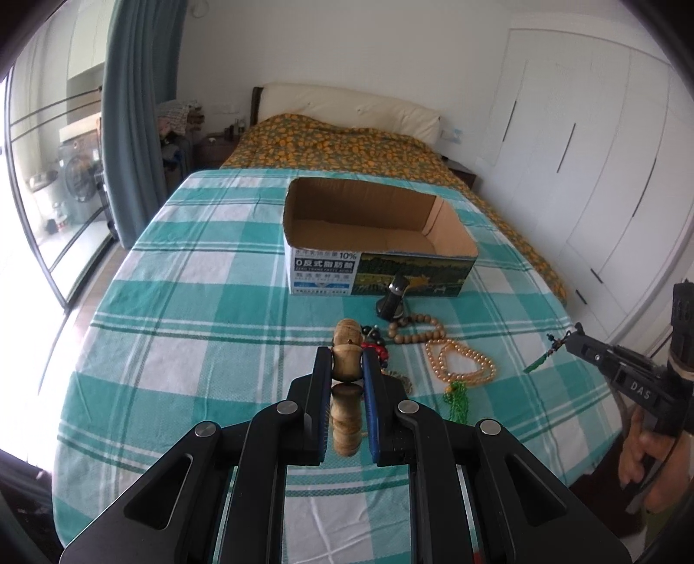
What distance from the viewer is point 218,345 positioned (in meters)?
0.29

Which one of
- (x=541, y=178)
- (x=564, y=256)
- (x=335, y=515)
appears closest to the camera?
(x=335, y=515)

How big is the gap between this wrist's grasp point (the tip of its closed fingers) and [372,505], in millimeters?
181

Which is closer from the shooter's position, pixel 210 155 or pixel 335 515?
pixel 335 515

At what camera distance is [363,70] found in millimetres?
1839

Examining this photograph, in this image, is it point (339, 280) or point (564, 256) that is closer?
point (339, 280)

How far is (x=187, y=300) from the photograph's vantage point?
329 millimetres

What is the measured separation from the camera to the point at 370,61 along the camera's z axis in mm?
1778

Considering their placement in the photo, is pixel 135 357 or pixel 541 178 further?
pixel 541 178

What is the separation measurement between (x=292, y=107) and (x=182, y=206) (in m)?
1.94

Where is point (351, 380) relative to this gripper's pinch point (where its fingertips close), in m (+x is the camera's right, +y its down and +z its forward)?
(0.003, 0.007, -0.014)

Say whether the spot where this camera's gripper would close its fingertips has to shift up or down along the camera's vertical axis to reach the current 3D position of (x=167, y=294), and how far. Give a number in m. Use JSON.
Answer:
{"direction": "up", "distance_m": 0.025}

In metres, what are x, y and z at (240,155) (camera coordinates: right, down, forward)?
(-0.737, -0.938, 1.632)

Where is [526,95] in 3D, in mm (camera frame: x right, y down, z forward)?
(1748, -1841, 1610)

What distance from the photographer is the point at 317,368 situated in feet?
0.34

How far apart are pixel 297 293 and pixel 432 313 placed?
203 mm

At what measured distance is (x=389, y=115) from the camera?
2.05 m

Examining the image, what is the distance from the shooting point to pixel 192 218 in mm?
474

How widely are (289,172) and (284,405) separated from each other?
29.67 inches

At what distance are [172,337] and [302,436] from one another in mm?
293

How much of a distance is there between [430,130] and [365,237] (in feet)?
7.70

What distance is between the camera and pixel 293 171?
73.0 cm

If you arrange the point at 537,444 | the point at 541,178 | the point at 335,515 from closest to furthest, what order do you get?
the point at 335,515 → the point at 537,444 → the point at 541,178

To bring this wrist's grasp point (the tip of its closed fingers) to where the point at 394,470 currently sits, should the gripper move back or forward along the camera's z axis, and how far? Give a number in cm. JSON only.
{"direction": "forward", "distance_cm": 8.8}

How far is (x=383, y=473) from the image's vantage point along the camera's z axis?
0.22m

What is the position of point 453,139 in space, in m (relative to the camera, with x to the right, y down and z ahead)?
(1.179, -1.609, 2.414)

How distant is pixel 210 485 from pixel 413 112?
2.71 m
